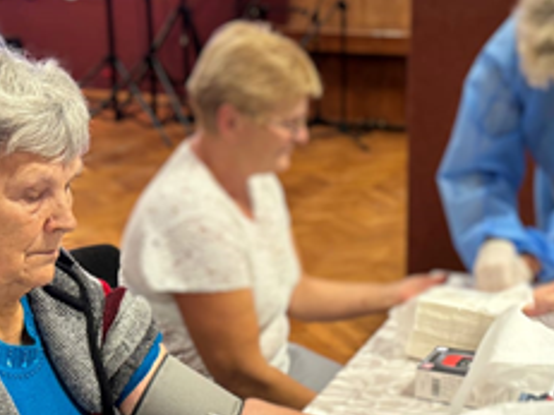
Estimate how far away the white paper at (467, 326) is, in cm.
169.4
